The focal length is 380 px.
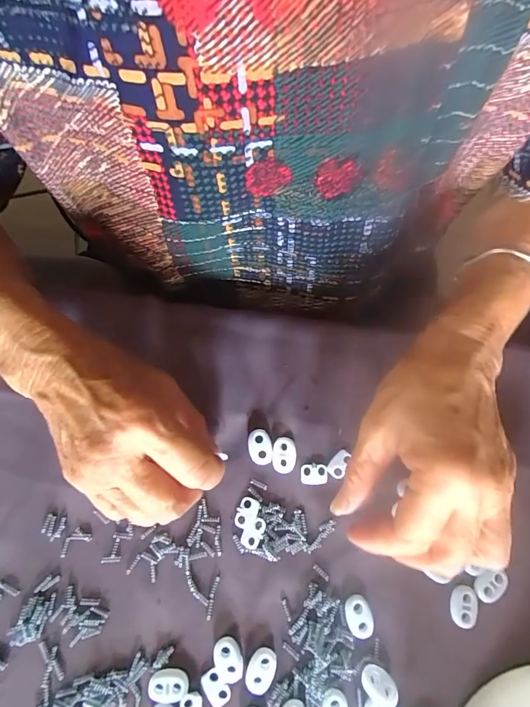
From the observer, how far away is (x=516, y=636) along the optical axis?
0.761 ft

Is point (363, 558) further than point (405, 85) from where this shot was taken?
Yes

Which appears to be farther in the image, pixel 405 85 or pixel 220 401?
pixel 220 401

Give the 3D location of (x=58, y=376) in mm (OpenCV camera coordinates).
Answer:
(-109, 12, 202)

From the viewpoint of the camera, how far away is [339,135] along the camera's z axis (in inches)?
7.26

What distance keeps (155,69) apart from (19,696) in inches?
13.10

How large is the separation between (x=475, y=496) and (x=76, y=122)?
27.3 centimetres

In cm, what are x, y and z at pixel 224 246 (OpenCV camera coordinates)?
(-2.7, -7.3, 26.2)

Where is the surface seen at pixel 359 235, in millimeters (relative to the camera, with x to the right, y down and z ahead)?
(60, -75, 245)

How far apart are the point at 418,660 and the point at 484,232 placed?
290 millimetres

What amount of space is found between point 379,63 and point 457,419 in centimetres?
16.1

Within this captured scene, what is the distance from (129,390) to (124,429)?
0.070ft

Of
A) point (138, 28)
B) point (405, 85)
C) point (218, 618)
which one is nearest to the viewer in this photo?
point (138, 28)

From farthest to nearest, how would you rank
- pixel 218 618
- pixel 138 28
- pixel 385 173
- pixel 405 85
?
1. pixel 218 618
2. pixel 385 173
3. pixel 405 85
4. pixel 138 28

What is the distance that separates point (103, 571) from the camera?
0.239 m

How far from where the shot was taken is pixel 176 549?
0.239 meters

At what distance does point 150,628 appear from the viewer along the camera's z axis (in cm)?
23.1

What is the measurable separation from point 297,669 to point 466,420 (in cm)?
17.7

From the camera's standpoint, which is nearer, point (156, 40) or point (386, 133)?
point (156, 40)

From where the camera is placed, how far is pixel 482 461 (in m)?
0.178

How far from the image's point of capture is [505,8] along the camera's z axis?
6.30 inches

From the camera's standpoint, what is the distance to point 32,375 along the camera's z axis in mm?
209

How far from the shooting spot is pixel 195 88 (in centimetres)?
16.2
